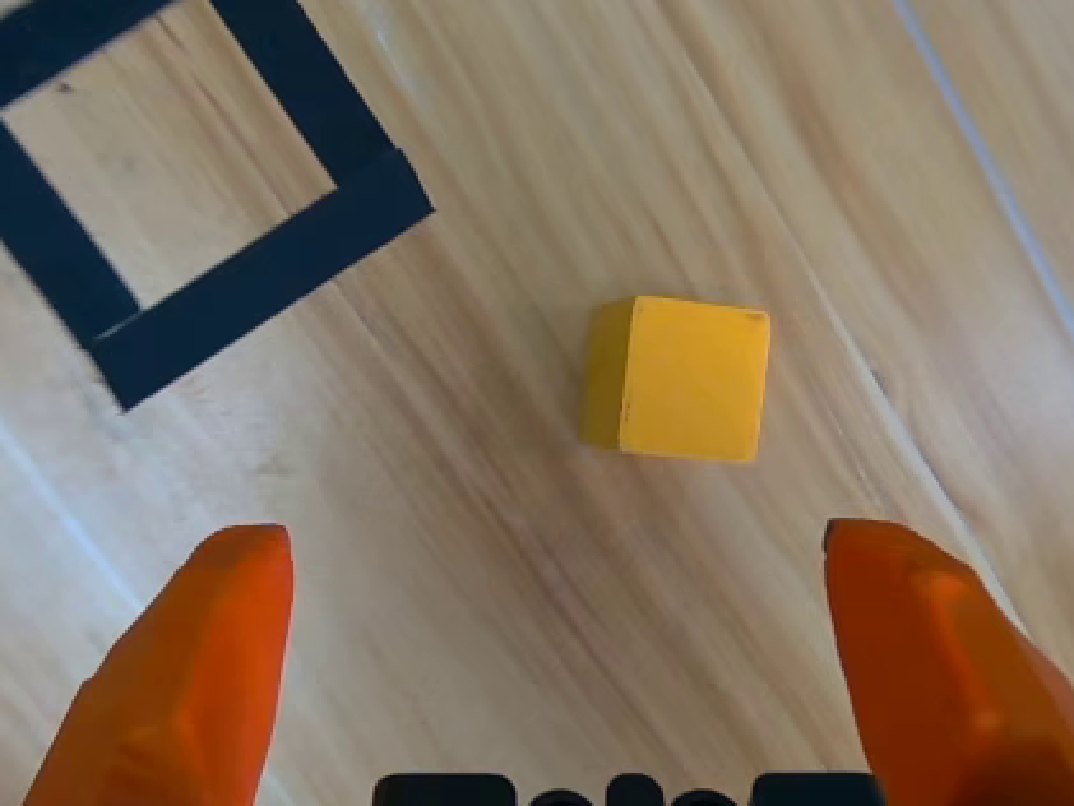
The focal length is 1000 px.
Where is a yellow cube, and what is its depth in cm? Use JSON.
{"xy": [674, 378], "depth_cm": 25.8}
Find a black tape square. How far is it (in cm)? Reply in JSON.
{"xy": [269, 276], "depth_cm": 27.5}
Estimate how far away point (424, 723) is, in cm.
29.5
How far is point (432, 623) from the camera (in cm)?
29.2
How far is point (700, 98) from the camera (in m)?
0.292
